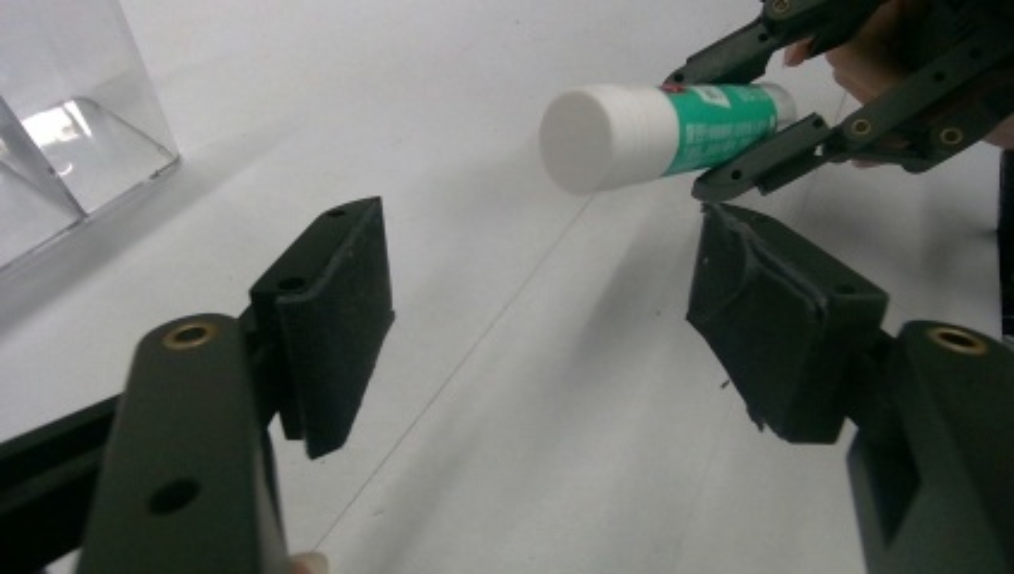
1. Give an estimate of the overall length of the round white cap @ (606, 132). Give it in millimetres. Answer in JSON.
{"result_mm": 35}
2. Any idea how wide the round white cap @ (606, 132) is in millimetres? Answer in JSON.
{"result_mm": 24}
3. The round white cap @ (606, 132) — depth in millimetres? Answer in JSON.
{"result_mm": 122}
